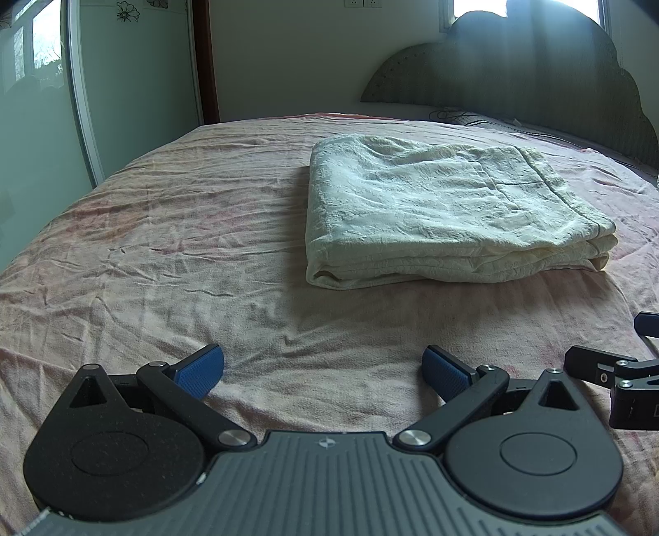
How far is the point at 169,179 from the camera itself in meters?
0.357

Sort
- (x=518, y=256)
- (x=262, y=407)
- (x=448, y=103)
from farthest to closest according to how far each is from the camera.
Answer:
1. (x=448, y=103)
2. (x=518, y=256)
3. (x=262, y=407)

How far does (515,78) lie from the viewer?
1.088 metres

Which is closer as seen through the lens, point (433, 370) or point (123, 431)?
point (123, 431)

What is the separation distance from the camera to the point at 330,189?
0.744 feet

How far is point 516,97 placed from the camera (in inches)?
44.94

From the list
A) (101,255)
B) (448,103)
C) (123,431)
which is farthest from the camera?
(448,103)

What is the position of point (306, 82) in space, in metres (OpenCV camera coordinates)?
(-0.105, -1.042, 1.344)

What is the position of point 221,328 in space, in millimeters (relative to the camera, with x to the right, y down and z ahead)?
(-60, 24, 168)

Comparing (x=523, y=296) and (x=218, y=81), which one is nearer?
(x=523, y=296)

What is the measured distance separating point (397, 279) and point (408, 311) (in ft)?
0.081

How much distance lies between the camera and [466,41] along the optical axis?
1042 mm

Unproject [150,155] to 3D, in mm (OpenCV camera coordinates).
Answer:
(-314, -233, 452)

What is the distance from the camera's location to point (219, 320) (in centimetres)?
17.3

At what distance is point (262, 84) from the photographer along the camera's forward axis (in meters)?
1.369

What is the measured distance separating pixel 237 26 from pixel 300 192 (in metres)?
1.610

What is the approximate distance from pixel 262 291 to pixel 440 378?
0.117 m

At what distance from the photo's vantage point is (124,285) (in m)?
0.195

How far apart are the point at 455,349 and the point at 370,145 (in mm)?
244

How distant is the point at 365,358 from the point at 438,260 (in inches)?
2.91

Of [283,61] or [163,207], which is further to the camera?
[283,61]

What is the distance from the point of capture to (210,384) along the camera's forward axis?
0.129 metres

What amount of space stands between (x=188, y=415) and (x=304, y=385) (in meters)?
0.076
